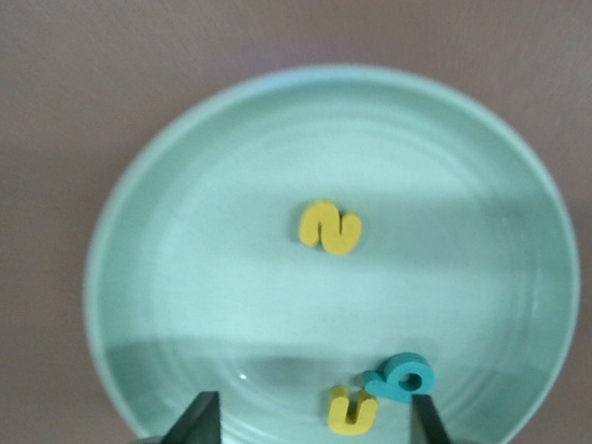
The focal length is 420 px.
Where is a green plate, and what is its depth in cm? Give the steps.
Location: (214, 269)
Opposite edges: (111, 399), (548, 176)
Apparent size = √((548 - 111)² + (399 - 176)²) = 491 px
Real size ≈ 19.4 cm
Depth = focal length × real size / apparent size = 420 × 19.4 / 491 = 16.6 cm
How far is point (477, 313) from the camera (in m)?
0.196
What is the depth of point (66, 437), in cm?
20.7
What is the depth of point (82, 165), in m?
0.167
